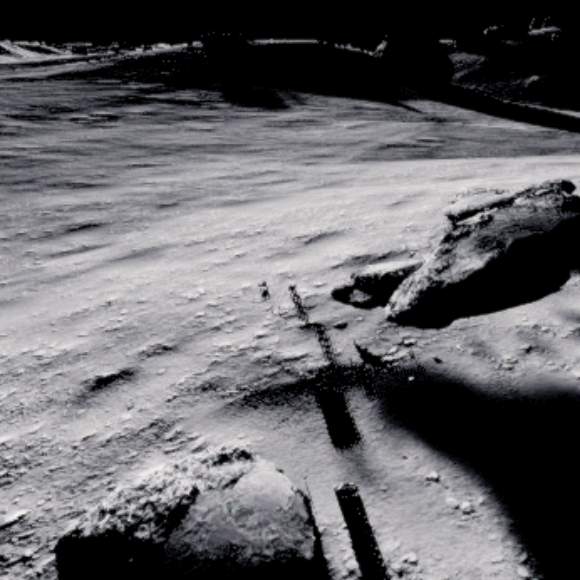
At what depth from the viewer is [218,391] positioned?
318cm

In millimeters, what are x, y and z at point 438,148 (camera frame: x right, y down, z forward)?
(3773, -3604, 13110)

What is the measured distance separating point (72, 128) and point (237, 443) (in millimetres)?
16555

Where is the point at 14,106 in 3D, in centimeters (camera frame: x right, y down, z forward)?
(-959, -651, 1973)

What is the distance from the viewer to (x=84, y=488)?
2.64 m

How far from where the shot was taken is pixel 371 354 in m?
3.21

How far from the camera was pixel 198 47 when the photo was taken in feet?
99.0

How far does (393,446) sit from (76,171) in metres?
11.3

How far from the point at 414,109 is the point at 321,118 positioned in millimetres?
4925

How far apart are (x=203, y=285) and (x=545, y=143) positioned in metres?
12.4

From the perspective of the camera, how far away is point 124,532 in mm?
2180

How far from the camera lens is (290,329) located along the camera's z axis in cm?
373

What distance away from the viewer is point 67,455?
2917mm

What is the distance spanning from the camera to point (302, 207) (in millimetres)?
7292

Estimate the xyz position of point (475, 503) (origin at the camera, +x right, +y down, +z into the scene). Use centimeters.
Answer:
(72, 82, 204)

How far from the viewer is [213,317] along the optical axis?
4167mm

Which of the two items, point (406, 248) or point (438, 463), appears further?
point (406, 248)

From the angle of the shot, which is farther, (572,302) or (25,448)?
(572,302)

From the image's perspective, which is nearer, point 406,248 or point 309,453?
point 309,453

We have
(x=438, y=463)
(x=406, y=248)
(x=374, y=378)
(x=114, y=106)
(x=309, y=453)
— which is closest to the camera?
(x=438, y=463)

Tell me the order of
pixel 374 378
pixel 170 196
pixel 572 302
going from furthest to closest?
pixel 170 196 → pixel 572 302 → pixel 374 378

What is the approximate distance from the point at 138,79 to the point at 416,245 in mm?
24240

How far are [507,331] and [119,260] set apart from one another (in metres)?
4.55
